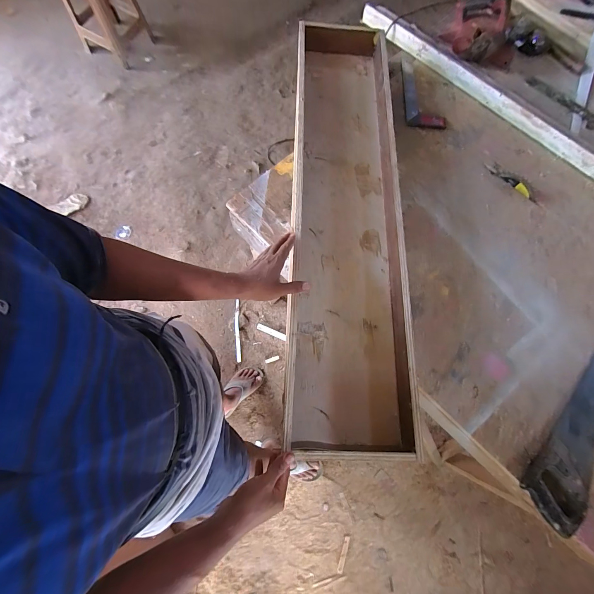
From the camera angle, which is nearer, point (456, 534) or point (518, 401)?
point (518, 401)

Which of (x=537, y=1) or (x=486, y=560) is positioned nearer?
(x=537, y=1)

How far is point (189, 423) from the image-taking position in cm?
37.8

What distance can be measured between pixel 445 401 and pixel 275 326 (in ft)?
2.881

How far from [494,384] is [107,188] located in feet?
6.572

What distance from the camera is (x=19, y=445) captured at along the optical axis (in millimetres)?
181

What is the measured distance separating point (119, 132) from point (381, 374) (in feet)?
6.723

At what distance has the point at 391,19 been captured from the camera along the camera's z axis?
0.926 meters

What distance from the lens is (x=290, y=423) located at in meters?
0.519

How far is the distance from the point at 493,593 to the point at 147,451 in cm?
154.4

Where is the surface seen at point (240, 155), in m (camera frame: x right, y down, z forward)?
(-0.349, -0.870, 1.730)

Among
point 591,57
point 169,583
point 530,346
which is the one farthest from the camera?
point 591,57

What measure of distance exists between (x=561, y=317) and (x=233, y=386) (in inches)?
45.58

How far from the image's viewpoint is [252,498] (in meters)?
0.431

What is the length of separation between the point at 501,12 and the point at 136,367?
1.330 metres

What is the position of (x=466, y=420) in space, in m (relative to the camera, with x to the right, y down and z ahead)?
(0.370, 0.271, 0.615)

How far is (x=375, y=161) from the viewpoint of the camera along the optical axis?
0.778 m

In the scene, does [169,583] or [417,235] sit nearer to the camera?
[169,583]

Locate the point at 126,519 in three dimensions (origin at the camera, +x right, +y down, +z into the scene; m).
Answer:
(-0.158, 0.206, 0.260)

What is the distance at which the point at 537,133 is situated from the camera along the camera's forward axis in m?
0.837

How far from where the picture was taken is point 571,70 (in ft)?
3.090

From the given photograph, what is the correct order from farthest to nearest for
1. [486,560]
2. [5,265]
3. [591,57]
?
[486,560]
[591,57]
[5,265]

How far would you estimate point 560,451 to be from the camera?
58.7 cm
